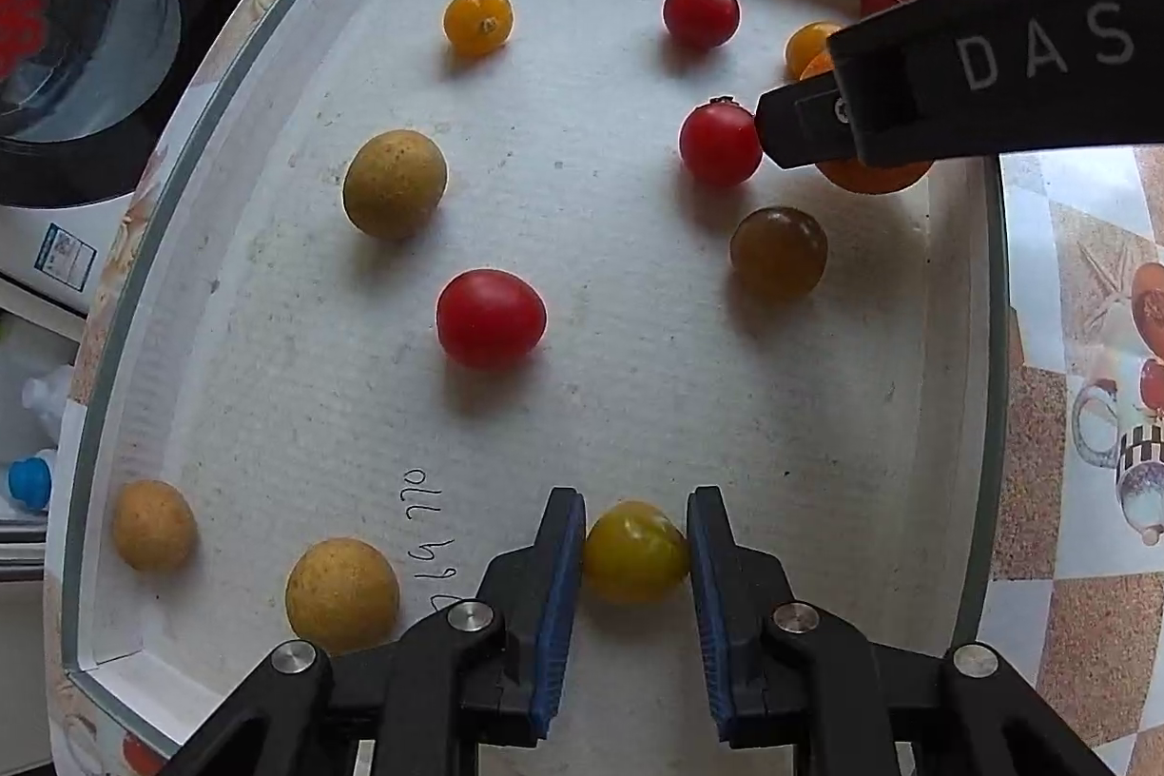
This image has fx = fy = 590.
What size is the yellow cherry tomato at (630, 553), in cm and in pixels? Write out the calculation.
True size ≈ 2.1 cm
Endpoints: (598, 519), (666, 591)
Apparent size = √((666 − 598)² + (591 − 519)²) = 99 px
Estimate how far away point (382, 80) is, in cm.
16.0
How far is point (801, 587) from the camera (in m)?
0.13
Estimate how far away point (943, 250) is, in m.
0.15
